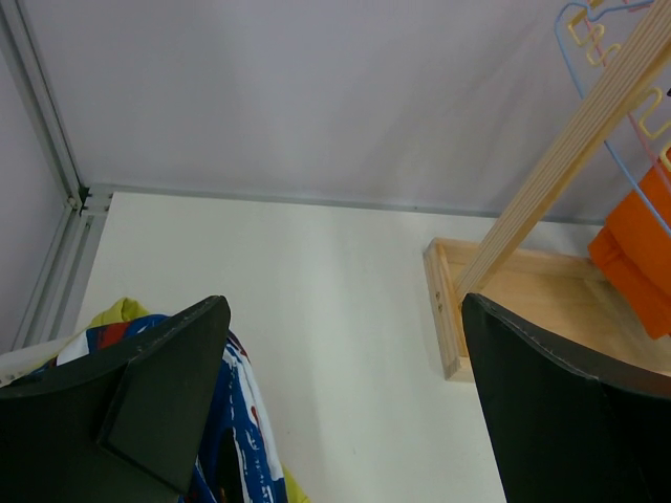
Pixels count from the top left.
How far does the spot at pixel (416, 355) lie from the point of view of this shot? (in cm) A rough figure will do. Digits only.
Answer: 61
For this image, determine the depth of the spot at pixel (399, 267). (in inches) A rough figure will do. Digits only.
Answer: 28
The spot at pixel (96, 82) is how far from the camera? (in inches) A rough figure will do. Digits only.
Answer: 22
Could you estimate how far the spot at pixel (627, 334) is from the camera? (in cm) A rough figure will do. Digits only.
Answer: 73
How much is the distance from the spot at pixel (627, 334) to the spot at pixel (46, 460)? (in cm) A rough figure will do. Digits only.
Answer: 88
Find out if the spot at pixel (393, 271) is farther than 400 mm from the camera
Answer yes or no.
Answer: Yes
